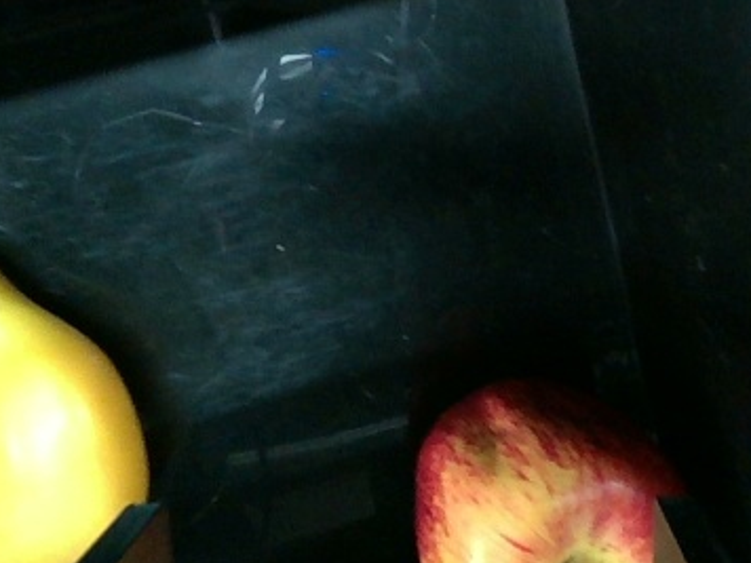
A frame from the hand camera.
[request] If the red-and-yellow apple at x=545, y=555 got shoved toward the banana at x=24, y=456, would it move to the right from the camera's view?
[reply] No
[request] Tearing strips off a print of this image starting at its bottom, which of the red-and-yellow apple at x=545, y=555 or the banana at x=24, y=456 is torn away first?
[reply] The red-and-yellow apple
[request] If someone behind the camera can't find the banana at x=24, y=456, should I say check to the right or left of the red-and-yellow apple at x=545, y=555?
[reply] Left
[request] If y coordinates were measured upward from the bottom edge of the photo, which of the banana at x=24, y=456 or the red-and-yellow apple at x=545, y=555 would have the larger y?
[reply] The banana
